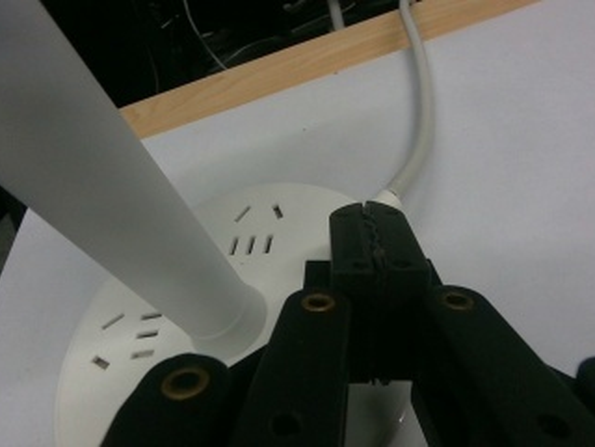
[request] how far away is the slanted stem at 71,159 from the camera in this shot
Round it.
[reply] Maybe 7 cm.
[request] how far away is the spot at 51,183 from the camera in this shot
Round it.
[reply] Maybe 7 cm.
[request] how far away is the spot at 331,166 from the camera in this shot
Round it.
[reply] Maybe 20 cm.
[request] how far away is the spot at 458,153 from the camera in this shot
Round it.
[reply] Maybe 18 cm.
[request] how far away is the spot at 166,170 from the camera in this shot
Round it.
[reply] Maybe 24 cm.
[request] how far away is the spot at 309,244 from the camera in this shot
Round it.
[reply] Maybe 13 cm.
